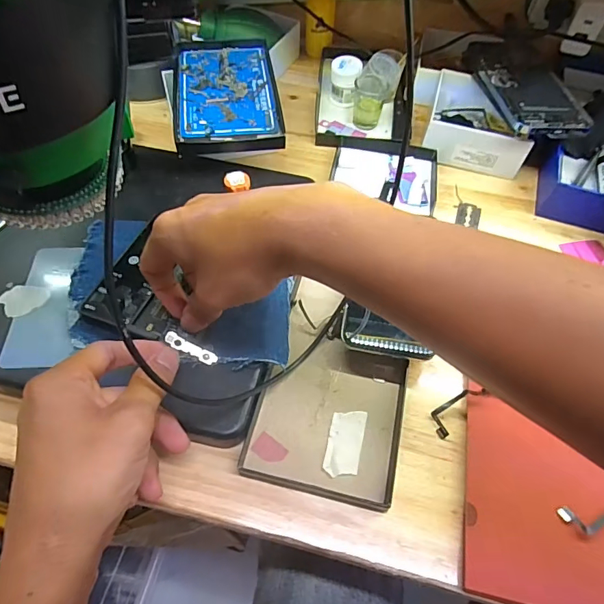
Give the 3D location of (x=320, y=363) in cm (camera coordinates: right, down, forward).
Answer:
(1.4, 4.7, 33.4)

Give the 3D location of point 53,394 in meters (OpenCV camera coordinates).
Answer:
(-0.126, 0.047, 0.222)

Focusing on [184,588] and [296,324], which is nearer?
[296,324]

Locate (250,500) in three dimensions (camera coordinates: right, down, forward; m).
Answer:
(-0.033, 0.129, 0.284)

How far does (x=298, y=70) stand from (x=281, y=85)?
0.124 ft

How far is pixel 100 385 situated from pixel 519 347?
0.224m

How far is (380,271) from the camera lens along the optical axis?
0.631ft

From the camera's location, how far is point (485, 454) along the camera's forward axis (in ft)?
0.958

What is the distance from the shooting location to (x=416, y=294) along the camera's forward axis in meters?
0.186

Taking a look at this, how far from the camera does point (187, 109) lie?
1.345 ft

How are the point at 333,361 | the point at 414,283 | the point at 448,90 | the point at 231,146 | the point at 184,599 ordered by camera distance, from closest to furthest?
1. the point at 414,283
2. the point at 333,361
3. the point at 231,146
4. the point at 448,90
5. the point at 184,599

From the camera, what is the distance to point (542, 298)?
16.7cm

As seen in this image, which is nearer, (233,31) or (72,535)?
(72,535)

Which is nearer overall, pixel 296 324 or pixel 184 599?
pixel 296 324

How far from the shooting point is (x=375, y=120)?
48.4 cm

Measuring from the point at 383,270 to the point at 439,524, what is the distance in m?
0.184

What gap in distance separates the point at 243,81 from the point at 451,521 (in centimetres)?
41.7

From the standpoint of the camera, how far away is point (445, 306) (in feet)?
0.596

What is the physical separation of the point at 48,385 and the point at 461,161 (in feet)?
1.363

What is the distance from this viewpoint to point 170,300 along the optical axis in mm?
303

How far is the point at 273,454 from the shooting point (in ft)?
0.971

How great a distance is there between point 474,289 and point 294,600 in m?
0.304

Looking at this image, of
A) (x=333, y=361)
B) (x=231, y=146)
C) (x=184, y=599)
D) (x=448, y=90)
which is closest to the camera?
(x=333, y=361)
